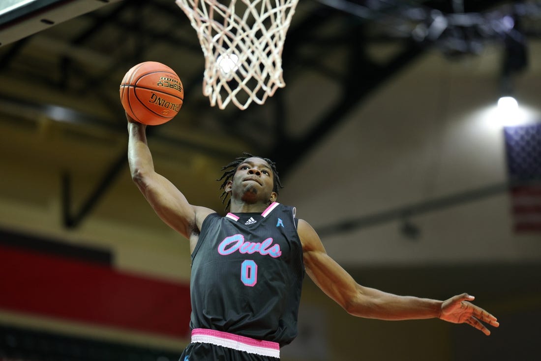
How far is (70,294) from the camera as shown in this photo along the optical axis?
41.1ft

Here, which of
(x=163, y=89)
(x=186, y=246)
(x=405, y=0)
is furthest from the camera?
(x=186, y=246)

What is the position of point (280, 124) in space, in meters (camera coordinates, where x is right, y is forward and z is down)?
(0.18, 14.45, -1.04)

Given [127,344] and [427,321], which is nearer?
[127,344]

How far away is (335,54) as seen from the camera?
47.0 ft

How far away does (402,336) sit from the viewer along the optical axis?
635 inches

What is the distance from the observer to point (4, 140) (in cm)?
1227

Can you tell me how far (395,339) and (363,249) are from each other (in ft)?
10.4

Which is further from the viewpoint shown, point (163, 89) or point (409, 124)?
point (409, 124)

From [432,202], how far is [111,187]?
5.56 m

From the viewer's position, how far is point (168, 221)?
13.7 ft

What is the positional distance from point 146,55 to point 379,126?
4.34 metres

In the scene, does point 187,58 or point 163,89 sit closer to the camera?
point 163,89

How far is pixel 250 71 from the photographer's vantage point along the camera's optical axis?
5695mm

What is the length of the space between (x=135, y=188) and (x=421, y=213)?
5047 millimetres

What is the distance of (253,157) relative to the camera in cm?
431

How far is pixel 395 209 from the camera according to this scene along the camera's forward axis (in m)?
13.6

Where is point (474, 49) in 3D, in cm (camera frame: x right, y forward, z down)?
(332, 1266, -211)

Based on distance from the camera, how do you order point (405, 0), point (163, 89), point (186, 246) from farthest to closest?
1. point (186, 246)
2. point (405, 0)
3. point (163, 89)

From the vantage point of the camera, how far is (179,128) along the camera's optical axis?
14.1 metres

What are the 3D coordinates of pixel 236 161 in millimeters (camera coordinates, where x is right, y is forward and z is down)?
(-197, 4492, -108)

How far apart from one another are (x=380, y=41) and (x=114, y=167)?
503 centimetres

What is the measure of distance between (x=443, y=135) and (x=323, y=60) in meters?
2.60
